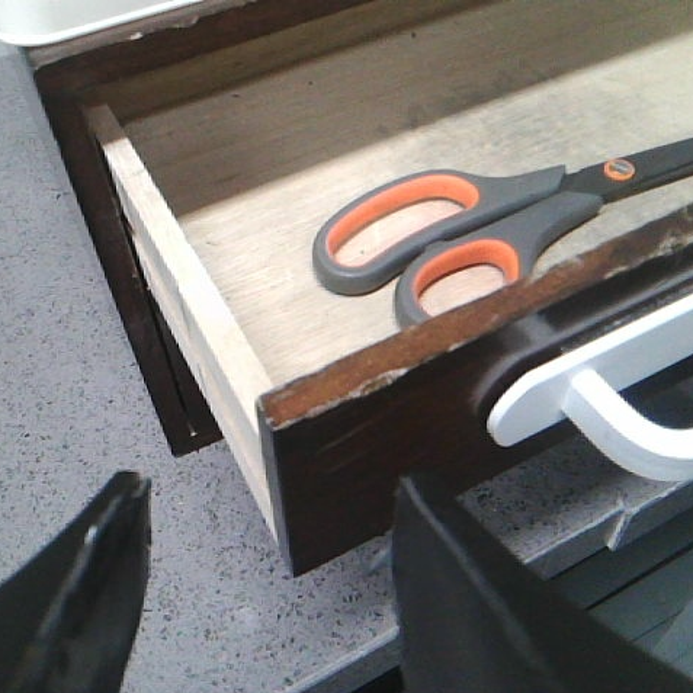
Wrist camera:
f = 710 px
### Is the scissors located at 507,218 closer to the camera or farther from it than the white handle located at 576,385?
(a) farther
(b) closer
(a) farther

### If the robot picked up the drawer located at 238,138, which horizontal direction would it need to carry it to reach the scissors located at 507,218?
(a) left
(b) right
(b) right

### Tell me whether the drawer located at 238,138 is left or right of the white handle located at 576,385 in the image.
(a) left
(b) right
(a) left

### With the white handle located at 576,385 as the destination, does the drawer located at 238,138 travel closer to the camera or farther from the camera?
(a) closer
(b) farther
(a) closer

